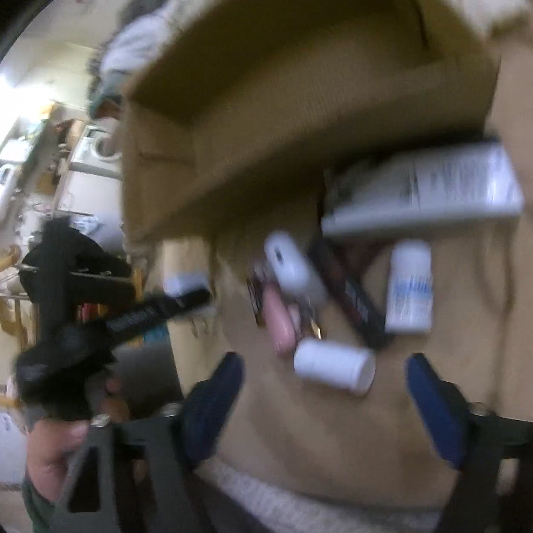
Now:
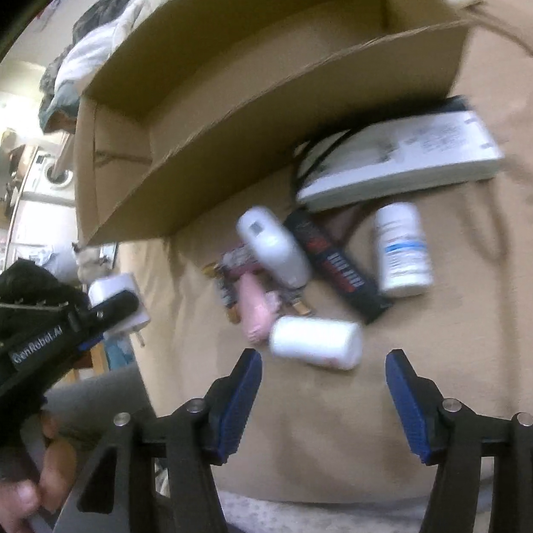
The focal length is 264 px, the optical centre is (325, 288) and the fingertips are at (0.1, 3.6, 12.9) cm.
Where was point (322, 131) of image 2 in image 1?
[350, 157]
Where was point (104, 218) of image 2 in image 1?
[148, 222]
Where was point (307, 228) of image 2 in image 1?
[328, 257]
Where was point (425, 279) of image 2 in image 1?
[426, 324]
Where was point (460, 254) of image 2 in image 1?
[466, 302]
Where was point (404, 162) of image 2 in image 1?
[424, 202]
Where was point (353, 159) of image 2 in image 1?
[376, 193]
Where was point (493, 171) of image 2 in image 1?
[515, 217]
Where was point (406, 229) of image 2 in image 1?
[418, 269]
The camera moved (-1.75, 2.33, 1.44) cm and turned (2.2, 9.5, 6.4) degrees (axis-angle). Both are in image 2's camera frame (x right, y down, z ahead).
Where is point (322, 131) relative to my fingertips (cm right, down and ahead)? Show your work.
Match in image 1: (350, 157)
Lens distortion: too large to triangulate
Estimated depth: about 14.0 cm
Right of the camera: about -0.2 cm
Down from the camera: about -9.5 cm
From the fingertips = (right, down, depth) - fingertips = (-0.2, -9.5, 14.0) - (0.1, 3.6, 12.9) = (-0.3, -13.1, 1.1) cm
Between the fingers? no
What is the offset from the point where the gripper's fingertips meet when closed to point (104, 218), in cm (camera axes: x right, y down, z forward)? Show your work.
Match in image 1: (148, 222)
Lens distortion: too large to triangulate
Estimated depth: about 16.1 cm
Right of the camera: about -19.1 cm
Down from the camera: about -6.0 cm
From the fingertips = (right, down, depth) - fingertips = (-19.1, -6.0, 16.1) - (0.1, 3.6, 12.9) = (-19.2, -9.6, 3.2) cm
Between the fingers? no
